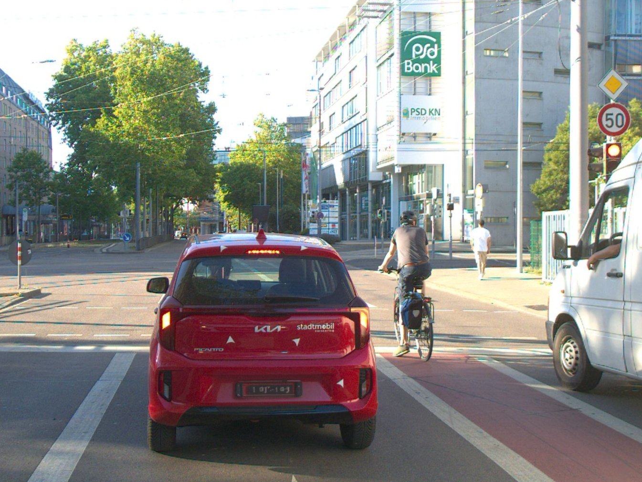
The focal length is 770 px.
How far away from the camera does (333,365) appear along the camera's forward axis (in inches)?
200

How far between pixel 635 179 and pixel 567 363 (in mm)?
2092

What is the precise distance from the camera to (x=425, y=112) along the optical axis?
67.1m

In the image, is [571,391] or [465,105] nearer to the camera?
[571,391]

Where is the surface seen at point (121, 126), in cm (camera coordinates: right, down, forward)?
(-1659, -905, 6319)

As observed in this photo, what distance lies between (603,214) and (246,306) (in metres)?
4.22

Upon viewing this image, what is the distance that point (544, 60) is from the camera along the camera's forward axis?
64.7m

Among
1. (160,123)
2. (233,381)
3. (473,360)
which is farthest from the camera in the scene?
(160,123)

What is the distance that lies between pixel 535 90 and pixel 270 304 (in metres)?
63.1

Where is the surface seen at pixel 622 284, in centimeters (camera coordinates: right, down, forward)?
(273, 37, 717)

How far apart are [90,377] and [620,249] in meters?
5.39

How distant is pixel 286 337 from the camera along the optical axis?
5083 mm

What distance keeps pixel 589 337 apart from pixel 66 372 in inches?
215

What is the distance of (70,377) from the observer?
26.5ft

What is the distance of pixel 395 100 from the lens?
220 ft

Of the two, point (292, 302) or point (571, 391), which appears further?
point (571, 391)

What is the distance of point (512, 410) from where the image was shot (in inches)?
274

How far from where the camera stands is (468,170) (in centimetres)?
6525

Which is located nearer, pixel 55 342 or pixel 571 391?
pixel 571 391

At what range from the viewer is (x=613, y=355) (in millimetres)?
7350

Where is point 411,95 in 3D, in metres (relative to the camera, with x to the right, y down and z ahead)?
(7.80, -12.06, 67.32)

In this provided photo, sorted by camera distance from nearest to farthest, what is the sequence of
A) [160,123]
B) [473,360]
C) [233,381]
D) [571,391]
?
[233,381] < [571,391] < [473,360] < [160,123]

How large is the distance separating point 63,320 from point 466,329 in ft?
21.9
